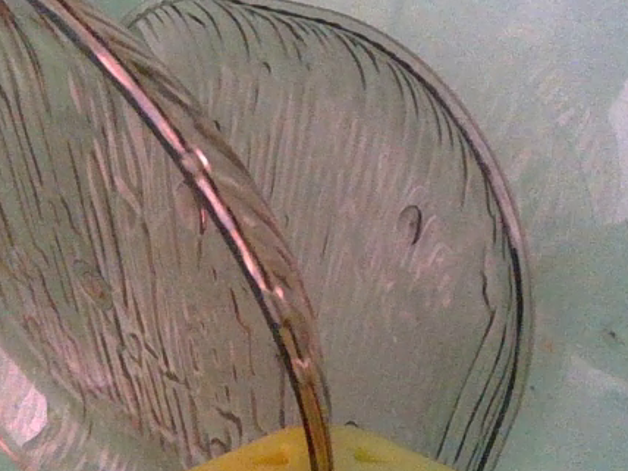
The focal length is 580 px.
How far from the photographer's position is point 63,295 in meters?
0.139

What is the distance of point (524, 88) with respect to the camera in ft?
0.361

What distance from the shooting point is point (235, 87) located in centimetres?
15.0

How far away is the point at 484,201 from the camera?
0.120 metres

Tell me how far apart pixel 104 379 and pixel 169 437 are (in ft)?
0.075

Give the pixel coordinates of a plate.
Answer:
[71, 269]

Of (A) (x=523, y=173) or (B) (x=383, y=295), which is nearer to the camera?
(A) (x=523, y=173)

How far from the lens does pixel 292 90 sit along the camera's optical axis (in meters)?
0.142

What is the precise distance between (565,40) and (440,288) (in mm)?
56

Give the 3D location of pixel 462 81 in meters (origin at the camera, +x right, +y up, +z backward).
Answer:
(0.030, 0.031, -0.118)

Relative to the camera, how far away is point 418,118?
0.410 ft

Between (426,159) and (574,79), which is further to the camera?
(426,159)

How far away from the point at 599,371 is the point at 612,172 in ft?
0.128

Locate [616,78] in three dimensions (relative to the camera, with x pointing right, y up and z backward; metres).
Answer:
(0.053, 0.027, -0.100)

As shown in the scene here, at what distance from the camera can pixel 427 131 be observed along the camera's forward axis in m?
0.124

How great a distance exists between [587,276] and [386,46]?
0.064 meters

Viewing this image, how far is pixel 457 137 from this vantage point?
4.75 inches
